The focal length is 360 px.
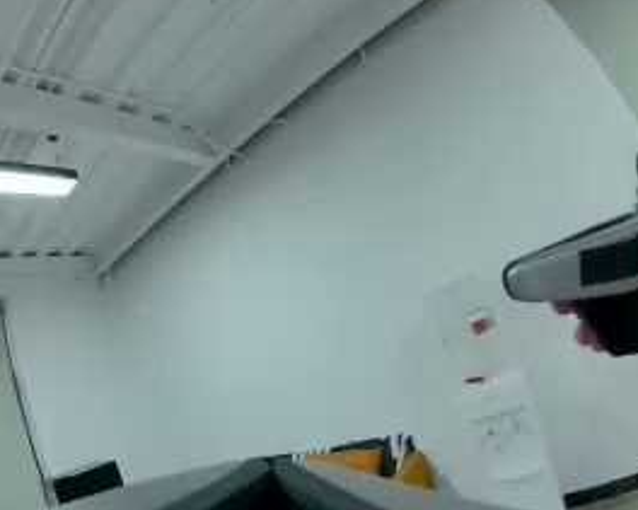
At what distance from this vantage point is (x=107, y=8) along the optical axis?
131.8 cm

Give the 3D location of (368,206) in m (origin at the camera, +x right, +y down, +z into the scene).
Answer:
(0.291, -0.283, 2.141)

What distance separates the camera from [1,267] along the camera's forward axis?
2.563 m

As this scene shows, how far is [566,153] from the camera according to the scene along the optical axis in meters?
1.639

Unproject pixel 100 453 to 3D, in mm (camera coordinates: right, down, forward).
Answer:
(-1934, 1788, 2639)

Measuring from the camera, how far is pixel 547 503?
1.322m

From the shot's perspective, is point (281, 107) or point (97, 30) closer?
point (97, 30)

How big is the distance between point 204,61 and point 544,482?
108.03 inches

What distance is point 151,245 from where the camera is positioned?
10.303 ft

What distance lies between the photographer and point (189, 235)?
286.9 centimetres

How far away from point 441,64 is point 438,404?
189.3cm

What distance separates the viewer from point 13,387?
7.967 ft

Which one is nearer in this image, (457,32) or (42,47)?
(42,47)

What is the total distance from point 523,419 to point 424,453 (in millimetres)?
728

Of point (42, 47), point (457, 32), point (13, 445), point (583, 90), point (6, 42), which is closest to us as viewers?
point (6, 42)

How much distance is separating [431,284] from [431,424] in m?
0.793

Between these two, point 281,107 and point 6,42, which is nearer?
point 6,42

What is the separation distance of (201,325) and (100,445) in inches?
60.74

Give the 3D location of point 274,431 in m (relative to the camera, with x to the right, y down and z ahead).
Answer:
(-0.302, 1.276, 2.439)

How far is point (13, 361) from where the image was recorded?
2.455 metres

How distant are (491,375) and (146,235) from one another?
2.988m

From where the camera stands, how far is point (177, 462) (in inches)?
117.08

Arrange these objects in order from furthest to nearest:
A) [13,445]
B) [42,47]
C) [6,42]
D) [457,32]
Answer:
[13,445] > [457,32] > [42,47] > [6,42]
